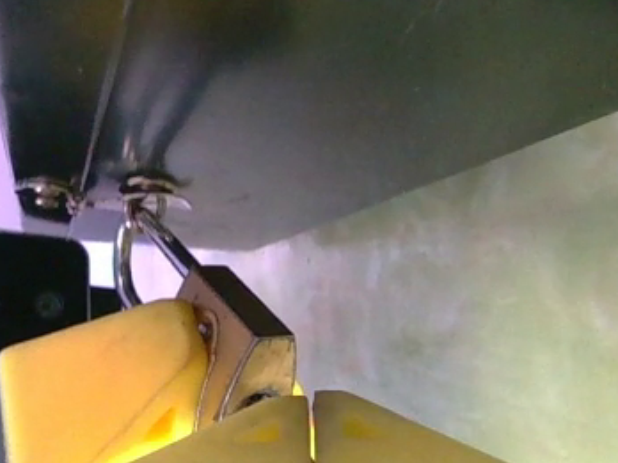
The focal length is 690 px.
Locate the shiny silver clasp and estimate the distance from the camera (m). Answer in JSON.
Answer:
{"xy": [151, 203], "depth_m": 0.160}

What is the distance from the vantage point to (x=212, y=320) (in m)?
0.11

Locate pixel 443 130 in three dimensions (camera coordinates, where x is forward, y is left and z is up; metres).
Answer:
(0.113, -0.022, 0.017)

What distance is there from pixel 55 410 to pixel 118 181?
54 mm

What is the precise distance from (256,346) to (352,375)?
0.13m

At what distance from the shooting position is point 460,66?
0.09 meters

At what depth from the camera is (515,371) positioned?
0.15 m

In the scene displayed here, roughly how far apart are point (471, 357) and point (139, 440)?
8.3 centimetres

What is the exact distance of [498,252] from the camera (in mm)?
152

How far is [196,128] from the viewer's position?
0.11 m

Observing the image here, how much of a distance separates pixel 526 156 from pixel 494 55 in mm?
62

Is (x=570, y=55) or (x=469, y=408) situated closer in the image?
(x=570, y=55)

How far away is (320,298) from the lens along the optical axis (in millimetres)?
252

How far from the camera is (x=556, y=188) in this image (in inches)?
5.25

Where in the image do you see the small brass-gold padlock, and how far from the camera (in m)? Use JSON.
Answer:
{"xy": [242, 341], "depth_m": 0.107}

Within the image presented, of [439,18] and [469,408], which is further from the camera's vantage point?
[469,408]

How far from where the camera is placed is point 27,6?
71 mm

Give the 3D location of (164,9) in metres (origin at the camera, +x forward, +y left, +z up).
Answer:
(0.072, 0.016, 0.024)

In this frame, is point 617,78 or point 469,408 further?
point 469,408
